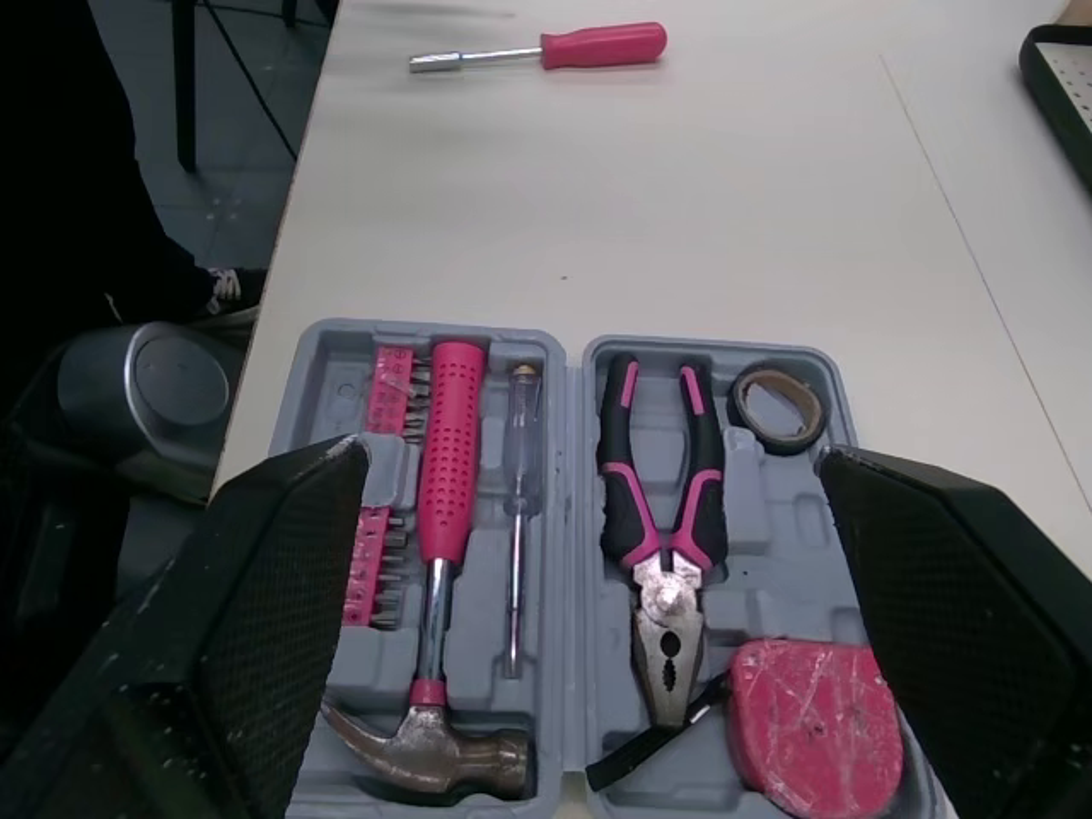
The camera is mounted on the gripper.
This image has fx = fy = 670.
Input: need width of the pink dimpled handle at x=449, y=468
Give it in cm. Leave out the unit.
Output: 2.1
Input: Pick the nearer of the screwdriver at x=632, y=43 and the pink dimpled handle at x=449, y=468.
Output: pink dimpled handle
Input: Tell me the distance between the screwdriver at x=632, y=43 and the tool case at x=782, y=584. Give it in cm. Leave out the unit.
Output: 35.8
